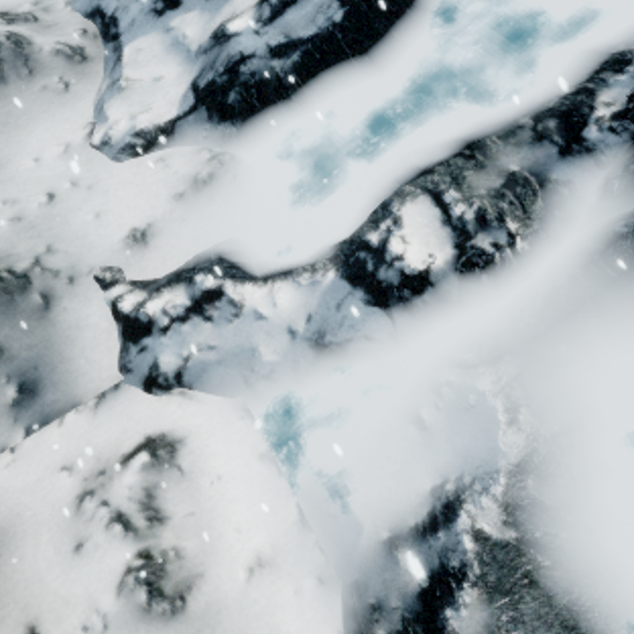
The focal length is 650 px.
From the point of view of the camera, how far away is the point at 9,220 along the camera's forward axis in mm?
6450

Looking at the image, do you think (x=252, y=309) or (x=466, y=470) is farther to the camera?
(x=252, y=309)

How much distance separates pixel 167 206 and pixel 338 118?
6.12 feet

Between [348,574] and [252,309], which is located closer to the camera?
[348,574]

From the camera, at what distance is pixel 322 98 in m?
6.23

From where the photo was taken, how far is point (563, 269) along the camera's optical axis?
15.5 ft

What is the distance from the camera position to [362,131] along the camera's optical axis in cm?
611

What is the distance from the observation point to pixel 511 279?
190 inches

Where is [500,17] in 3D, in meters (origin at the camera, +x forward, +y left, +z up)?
(5.97, -1.64, 2.74)

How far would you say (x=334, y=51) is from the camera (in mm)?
6127

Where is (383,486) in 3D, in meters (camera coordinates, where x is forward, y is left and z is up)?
(4.54, -0.42, -1.13)

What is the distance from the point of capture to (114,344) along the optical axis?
573 cm

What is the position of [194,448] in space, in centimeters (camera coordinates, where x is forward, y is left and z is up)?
(498, 97, -99)

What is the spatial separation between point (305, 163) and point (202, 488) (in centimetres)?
313

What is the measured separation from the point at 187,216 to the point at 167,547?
10.1ft

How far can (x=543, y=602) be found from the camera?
12.5 ft

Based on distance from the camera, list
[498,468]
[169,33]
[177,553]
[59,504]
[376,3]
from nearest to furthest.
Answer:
1. [498,468]
2. [177,553]
3. [59,504]
4. [376,3]
5. [169,33]

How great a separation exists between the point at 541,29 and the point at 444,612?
4786 millimetres

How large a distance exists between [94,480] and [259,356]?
1.57m

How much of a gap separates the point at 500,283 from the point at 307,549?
2.31m

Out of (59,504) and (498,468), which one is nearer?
(498,468)

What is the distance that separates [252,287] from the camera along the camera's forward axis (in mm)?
5333

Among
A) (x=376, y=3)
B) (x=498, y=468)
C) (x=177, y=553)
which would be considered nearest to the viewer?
(x=498, y=468)
